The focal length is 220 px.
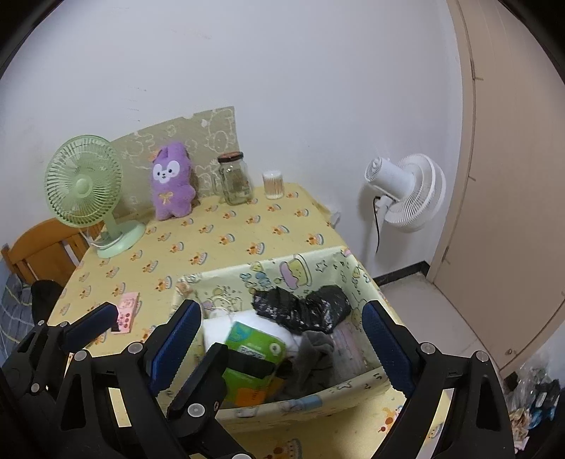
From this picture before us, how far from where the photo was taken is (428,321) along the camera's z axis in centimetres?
95.8

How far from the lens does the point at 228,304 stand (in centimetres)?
25.0

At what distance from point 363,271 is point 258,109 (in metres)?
0.591

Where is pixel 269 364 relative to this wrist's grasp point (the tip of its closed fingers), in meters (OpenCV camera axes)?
(-0.011, 0.068, 0.038)

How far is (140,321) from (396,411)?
1.257ft

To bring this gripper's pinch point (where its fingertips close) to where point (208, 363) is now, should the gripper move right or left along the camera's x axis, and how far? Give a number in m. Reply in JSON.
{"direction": "left", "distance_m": 0.036}

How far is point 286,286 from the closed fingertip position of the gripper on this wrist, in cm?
12.3

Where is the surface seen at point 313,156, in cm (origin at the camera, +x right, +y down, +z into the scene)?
(11.0, -29.5, 69.9)

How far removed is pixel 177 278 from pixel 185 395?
0.344m

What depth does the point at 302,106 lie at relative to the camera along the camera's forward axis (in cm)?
59.4

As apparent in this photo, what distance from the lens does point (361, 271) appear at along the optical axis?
8.28 inches

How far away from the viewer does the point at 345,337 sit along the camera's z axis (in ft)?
0.743

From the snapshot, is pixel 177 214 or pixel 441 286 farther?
pixel 441 286

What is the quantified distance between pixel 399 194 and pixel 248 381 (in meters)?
0.687

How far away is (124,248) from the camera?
472mm

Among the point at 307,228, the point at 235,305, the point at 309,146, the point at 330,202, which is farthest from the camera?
the point at 330,202

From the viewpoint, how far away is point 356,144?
2.303 feet

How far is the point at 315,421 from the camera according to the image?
0.167 meters

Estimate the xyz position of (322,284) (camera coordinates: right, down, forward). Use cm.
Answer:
(5.0, 5.0, 26.0)

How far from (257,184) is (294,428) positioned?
0.678 meters

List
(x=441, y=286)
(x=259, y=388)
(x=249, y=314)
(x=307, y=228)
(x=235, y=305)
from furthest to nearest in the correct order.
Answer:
(x=441, y=286) → (x=307, y=228) → (x=235, y=305) → (x=249, y=314) → (x=259, y=388)

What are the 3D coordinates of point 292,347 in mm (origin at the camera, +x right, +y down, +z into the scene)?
(12, 105, 203)

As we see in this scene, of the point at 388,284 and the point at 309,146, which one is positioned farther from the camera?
the point at 388,284

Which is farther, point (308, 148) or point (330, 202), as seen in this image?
point (330, 202)

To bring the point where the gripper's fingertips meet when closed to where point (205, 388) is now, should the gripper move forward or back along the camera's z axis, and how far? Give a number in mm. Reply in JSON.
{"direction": "back", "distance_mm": 53}

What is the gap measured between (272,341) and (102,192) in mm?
484

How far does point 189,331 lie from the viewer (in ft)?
0.314
